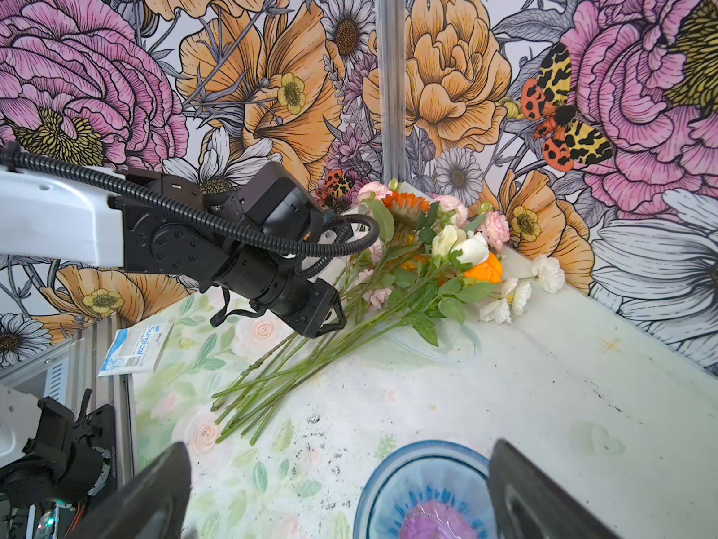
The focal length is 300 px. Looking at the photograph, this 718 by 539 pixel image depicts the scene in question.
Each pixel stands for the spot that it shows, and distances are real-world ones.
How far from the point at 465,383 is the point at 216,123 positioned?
0.582 m

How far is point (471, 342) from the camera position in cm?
47.7

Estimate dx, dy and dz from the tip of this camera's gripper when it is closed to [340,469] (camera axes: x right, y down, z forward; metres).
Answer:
(-0.018, 0.186, 0.284)

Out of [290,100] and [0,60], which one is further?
[290,100]

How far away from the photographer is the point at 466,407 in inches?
16.23

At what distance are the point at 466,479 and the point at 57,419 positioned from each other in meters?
0.462

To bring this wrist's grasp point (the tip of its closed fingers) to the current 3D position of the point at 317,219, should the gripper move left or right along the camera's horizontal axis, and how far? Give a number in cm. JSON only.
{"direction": "left", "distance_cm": 3.4}

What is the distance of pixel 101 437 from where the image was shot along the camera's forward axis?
421 millimetres

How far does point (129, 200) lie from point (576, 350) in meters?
0.557

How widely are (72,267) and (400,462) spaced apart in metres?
0.657

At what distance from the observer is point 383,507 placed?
0.182 metres

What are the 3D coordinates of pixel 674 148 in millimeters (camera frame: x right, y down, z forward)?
(354, -127, 374)

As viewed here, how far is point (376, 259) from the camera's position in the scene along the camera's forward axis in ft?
1.822

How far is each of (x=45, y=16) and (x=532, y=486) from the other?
0.636 m

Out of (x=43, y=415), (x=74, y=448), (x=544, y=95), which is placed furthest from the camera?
(x=544, y=95)

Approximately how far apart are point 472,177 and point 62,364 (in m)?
0.876

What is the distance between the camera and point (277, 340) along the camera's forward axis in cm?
51.5

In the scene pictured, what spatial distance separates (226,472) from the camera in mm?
383

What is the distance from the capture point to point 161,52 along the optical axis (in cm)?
45.2

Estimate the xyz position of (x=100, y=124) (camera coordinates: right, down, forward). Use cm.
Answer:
(-40.1, -21.0, 45.1)

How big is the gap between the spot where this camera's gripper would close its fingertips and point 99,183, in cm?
22.9

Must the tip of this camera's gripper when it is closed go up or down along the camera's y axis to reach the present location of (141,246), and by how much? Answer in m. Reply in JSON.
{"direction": "up", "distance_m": 0.072}

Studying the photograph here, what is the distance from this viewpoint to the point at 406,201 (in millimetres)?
537

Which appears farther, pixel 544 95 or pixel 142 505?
pixel 544 95

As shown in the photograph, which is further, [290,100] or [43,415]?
[290,100]

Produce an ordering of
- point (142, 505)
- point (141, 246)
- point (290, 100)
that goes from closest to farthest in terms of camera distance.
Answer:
point (142, 505), point (141, 246), point (290, 100)

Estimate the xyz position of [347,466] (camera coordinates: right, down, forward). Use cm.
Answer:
(-1.7, 23.8, 37.7)
